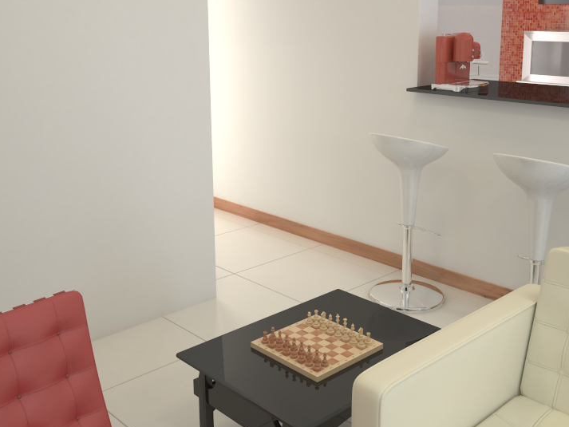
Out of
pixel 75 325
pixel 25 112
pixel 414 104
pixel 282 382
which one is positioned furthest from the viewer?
pixel 414 104

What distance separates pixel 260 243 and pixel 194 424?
2275mm

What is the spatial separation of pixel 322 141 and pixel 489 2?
5.14 ft

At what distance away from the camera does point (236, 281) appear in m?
4.53

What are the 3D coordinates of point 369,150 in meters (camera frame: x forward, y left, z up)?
(4.70, -0.57, 0.42)

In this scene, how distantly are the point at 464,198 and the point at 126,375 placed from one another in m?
2.17

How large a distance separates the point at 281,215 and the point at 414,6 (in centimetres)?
199

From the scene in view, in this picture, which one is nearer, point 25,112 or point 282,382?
point 282,382

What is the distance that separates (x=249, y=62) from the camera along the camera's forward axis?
541 centimetres

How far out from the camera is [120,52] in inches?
138

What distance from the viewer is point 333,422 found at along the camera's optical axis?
8.36ft

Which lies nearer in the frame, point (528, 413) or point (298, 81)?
point (528, 413)

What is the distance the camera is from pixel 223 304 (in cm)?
420

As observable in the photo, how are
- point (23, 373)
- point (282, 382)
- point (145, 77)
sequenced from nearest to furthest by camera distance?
point (23, 373) → point (282, 382) → point (145, 77)

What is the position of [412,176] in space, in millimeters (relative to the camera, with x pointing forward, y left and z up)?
(4000, -721, 209)

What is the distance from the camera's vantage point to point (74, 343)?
7.55 ft

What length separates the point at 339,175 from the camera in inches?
195

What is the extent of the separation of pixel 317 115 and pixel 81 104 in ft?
6.56

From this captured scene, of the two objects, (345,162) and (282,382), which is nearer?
(282,382)

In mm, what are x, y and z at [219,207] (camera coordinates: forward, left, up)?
(6068, 561, 51)

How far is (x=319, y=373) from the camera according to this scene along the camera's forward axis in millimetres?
2555

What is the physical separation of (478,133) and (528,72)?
9.43 ft

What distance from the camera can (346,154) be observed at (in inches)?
191
